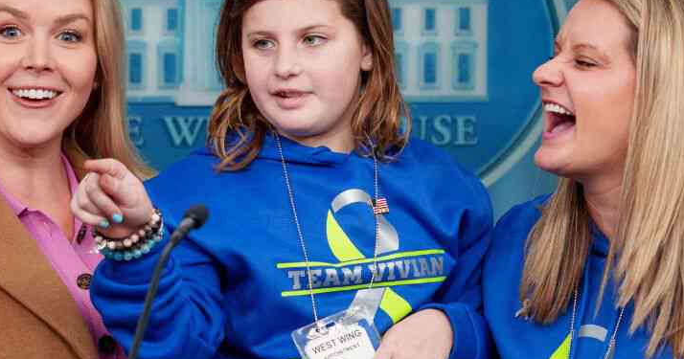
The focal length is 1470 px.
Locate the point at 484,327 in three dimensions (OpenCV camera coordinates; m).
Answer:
(0.29, 0.30, 2.94)

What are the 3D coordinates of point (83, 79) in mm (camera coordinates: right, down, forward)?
(-538, -207, 3052)

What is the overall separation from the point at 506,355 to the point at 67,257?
910 millimetres

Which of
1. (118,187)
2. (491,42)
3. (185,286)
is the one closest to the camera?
(118,187)

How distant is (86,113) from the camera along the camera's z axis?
3249 mm

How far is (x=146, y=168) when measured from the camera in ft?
10.7

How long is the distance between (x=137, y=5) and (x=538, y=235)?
61.4 inches

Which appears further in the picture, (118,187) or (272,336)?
(272,336)

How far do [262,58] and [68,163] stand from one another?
558mm

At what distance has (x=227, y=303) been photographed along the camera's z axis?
2.83 m

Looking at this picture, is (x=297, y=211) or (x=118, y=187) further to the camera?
(x=297, y=211)

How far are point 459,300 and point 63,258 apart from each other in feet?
2.67

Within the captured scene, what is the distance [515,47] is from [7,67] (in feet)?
5.42

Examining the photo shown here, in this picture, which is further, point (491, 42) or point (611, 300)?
point (491, 42)

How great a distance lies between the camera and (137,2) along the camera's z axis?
13.3 ft

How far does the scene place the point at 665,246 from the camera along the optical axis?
2712 mm

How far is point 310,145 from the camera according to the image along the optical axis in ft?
9.93

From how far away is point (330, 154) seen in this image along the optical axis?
298cm

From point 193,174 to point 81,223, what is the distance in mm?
295

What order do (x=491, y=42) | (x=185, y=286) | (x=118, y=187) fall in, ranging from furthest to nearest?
1. (x=491, y=42)
2. (x=185, y=286)
3. (x=118, y=187)

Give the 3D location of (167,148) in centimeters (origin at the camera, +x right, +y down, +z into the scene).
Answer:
(-49, -9, 409)

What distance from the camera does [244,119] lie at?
3.06 meters

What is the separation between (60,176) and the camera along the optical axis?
3147 mm
